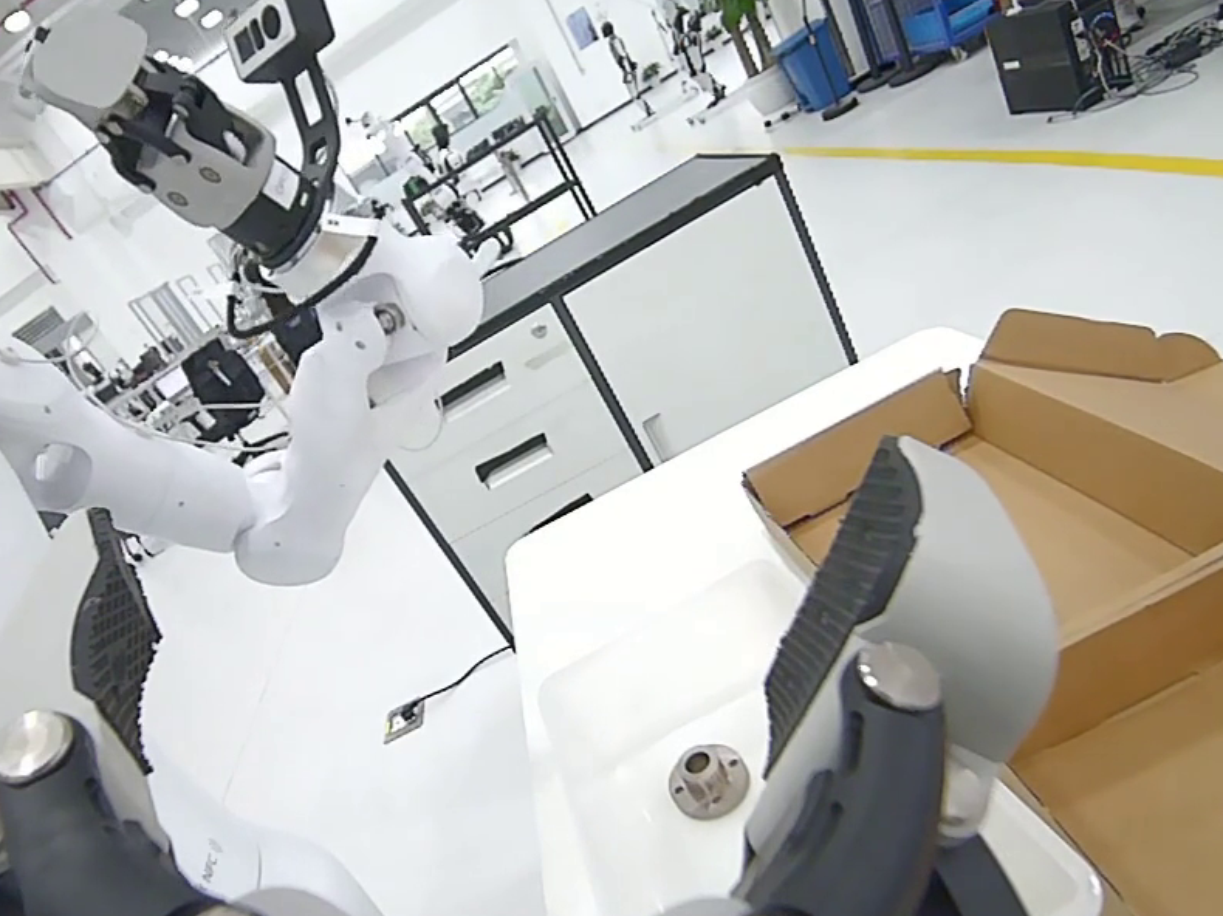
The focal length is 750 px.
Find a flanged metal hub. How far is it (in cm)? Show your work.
Position in the image: (706, 779)
Edges: (709, 745), (709, 820)
Span in the image = 820 - 745 = 75 px
Physical span ≈ 4.8 cm
Distance = focal length * physical span / span in the image = 750 * 4.8 / 75 = 48.0 cm
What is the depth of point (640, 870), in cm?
49.3
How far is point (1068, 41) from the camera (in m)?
2.797
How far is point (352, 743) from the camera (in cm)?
204.2
